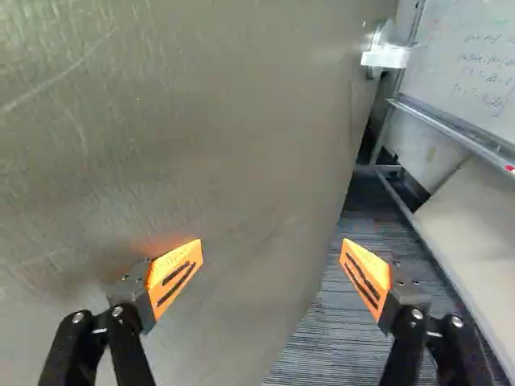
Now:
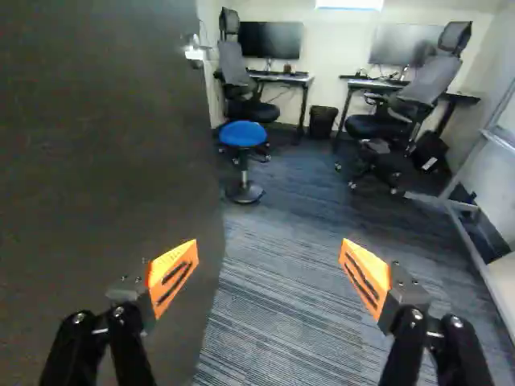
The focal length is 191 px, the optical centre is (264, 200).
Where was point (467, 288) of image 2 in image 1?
[400, 236]
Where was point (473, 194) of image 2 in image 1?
[395, 156]
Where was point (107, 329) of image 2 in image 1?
on the gripper
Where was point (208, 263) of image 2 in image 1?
hidden
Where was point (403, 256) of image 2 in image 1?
[348, 223]
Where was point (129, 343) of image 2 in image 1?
on the gripper
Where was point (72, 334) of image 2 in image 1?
on the gripper
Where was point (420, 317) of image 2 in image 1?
on the gripper
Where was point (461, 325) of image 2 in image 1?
on the gripper
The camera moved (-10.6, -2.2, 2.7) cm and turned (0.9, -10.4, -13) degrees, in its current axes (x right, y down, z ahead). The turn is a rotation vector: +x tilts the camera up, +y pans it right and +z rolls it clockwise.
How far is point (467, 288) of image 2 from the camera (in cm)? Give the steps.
Same point in image 1: (400, 236)
Lens distortion: too large to triangulate
Depth by eye ≈ 102.4 cm
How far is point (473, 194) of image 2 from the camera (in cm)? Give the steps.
Same point in image 1: (395, 156)
Lens distortion: too large to triangulate
Depth by eye ≈ 155.8 cm
